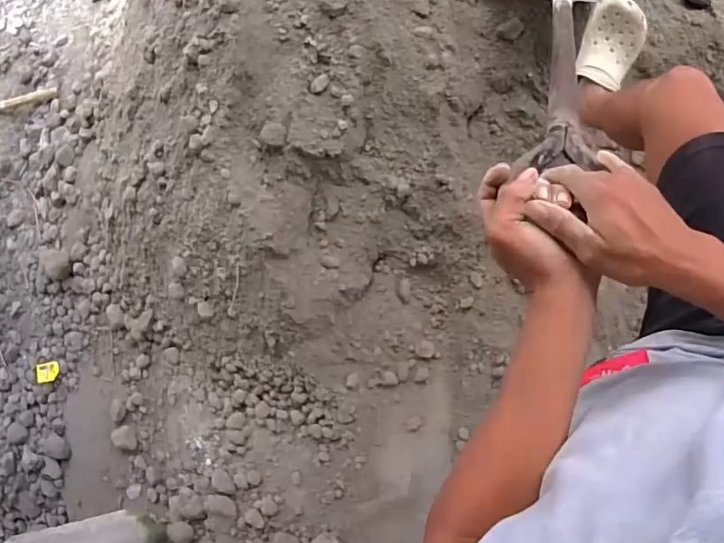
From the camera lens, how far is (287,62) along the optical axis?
1.147m

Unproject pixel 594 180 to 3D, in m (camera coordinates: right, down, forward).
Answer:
(0.173, -0.067, 0.379)

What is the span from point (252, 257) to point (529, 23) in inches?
32.77

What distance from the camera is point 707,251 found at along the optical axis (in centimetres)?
33.5

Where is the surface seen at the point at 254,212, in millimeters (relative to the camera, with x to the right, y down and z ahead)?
(-249, -130, 1244)

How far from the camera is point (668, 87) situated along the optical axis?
0.485 meters

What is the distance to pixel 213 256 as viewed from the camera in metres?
1.336

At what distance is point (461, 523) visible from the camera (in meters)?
0.382

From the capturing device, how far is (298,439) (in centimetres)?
147.1

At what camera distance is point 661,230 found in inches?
13.89

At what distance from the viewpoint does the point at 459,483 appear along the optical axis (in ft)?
1.277

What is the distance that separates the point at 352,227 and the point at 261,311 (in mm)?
308

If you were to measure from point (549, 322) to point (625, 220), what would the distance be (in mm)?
94

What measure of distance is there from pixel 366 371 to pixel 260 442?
39.2cm

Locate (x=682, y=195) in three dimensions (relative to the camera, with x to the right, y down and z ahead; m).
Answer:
(0.306, -0.070, 0.459)

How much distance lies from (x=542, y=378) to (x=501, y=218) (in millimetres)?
124

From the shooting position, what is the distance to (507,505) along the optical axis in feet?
1.228
